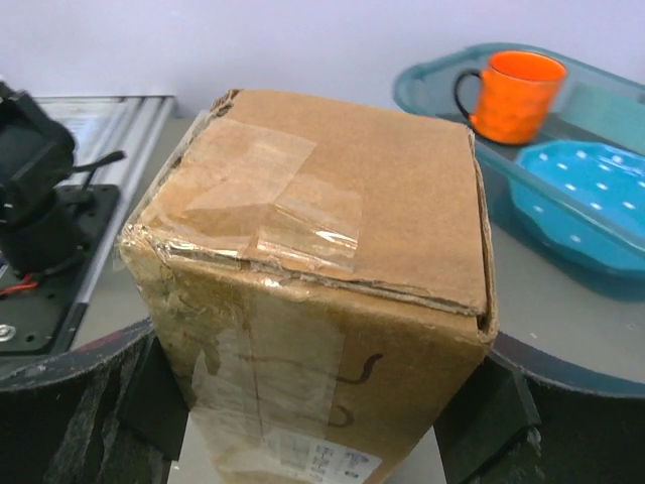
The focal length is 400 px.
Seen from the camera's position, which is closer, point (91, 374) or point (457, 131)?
point (91, 374)

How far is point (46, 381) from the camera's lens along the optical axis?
67 mm

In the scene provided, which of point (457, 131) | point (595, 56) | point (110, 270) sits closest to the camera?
point (457, 131)

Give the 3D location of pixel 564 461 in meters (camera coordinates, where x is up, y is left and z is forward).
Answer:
(-0.035, -0.039, 0.063)

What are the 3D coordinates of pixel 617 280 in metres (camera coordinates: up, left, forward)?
(-0.032, -0.269, 0.356)

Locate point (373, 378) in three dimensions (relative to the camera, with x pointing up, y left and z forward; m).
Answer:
(-0.029, -0.011, 0.085)

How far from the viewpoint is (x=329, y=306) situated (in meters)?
0.071

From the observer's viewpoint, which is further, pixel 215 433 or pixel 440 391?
pixel 215 433

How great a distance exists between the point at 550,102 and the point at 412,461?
16.79 inches

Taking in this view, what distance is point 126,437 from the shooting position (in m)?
0.085

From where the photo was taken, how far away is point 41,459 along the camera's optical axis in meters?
0.060

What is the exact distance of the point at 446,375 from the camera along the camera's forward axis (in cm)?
7.8

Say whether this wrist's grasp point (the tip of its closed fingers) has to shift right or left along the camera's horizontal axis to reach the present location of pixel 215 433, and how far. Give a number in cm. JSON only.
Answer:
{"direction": "left", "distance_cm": 3.3}

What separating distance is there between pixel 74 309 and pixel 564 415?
37.2 centimetres

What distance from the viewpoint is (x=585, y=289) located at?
355mm

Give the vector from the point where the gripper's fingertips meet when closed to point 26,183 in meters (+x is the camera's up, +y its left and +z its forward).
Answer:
(0.064, 0.204, 0.125)

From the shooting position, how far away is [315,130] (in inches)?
4.06

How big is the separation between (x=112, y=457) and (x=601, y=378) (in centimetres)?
9.8

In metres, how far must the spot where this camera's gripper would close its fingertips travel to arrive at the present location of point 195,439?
0.185

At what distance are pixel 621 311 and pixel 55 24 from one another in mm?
713

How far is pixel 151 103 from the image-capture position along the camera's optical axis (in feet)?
1.868

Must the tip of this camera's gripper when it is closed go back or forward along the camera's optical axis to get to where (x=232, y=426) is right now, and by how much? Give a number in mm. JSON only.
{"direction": "back", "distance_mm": 24}

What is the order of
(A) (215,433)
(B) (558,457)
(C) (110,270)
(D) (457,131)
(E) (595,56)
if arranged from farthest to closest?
(E) (595,56) → (C) (110,270) → (A) (215,433) → (D) (457,131) → (B) (558,457)

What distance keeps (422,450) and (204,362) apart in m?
0.222

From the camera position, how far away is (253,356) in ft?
0.294

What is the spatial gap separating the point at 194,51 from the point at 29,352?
1.381ft

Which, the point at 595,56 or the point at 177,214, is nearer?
the point at 177,214
